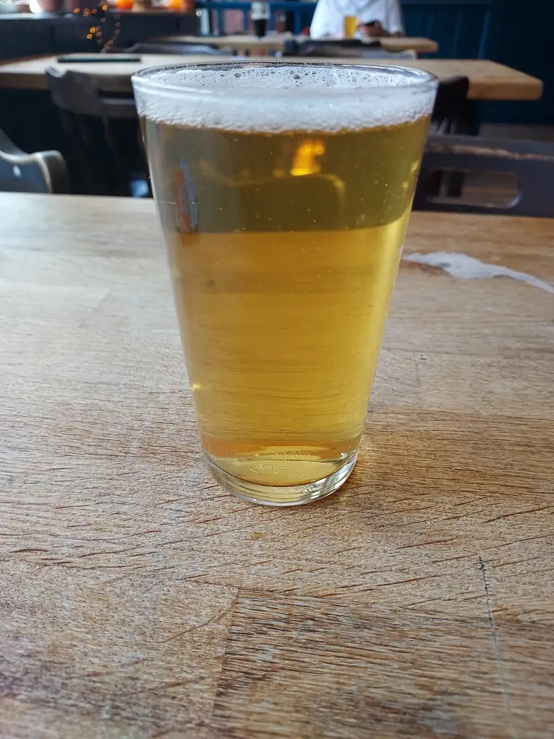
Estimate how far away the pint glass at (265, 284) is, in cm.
19.5
